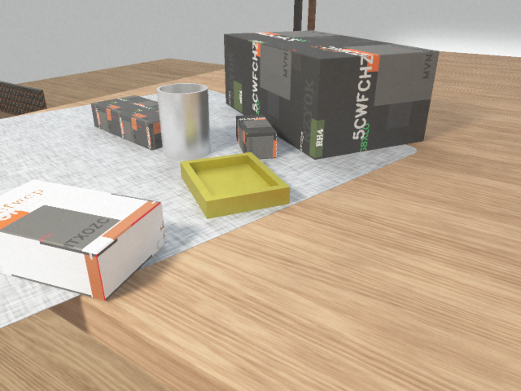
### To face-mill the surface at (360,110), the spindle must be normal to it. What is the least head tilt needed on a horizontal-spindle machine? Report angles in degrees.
About 0 deg

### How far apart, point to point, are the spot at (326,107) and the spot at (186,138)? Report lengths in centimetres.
About 13.1cm

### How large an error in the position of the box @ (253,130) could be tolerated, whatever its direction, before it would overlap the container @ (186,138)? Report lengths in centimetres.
About 3.0cm

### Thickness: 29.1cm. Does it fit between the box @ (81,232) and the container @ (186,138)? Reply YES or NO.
NO

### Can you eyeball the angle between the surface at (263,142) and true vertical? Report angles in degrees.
About 0 deg

